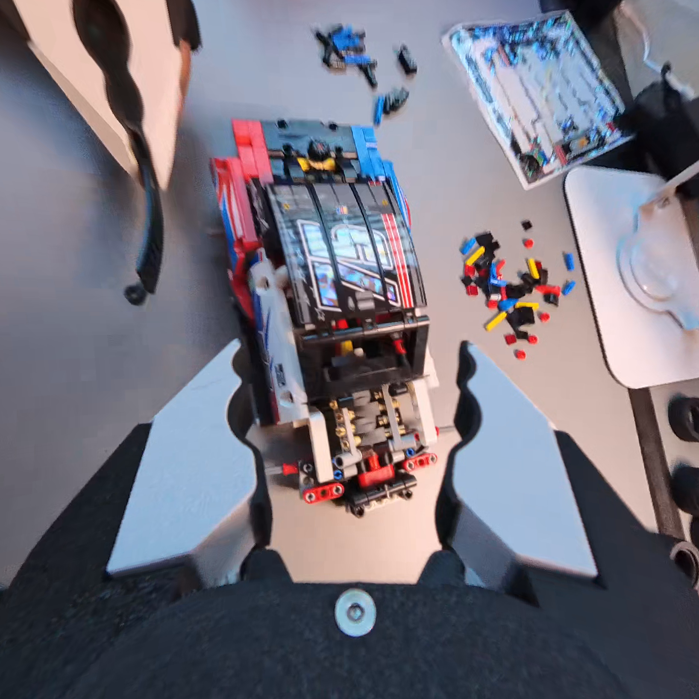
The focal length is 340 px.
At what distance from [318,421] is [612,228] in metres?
0.363

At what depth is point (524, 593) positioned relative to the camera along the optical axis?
56 millimetres

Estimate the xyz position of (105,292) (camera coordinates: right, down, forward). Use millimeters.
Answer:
(-144, -33, 211)

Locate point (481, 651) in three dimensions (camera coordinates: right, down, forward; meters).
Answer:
(0.018, 0.040, 0.043)

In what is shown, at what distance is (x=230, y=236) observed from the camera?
19.8cm

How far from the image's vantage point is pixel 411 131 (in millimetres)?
306

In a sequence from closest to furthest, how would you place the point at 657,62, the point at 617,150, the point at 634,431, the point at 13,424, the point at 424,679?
the point at 424,679 → the point at 13,424 → the point at 634,431 → the point at 617,150 → the point at 657,62

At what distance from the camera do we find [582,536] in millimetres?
60

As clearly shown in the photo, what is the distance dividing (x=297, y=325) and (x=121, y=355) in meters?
0.111

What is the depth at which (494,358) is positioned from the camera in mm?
278

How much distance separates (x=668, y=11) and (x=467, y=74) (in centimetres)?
41.7

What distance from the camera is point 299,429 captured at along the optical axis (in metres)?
0.223

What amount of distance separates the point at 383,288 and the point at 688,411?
1.172 feet

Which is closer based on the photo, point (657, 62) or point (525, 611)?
point (525, 611)

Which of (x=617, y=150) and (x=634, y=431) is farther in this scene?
(x=617, y=150)

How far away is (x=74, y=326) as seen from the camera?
202 millimetres

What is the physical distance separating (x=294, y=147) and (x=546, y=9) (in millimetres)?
402

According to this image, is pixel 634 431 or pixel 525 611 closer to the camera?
pixel 525 611

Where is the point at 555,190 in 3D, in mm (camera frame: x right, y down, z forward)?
(202, -153, 342)

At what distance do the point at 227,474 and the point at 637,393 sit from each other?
1.254 feet

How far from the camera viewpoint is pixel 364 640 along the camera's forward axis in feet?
0.145

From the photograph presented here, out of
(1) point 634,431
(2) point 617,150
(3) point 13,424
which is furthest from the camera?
(2) point 617,150

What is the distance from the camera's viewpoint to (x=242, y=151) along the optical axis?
8.05 inches
